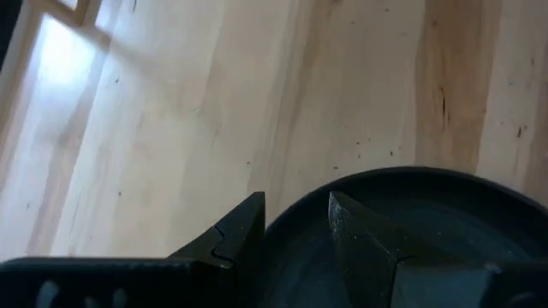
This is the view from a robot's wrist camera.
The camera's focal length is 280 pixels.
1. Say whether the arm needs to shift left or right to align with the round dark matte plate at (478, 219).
The answer is right.
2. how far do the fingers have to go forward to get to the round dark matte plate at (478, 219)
0.9 in ahead.
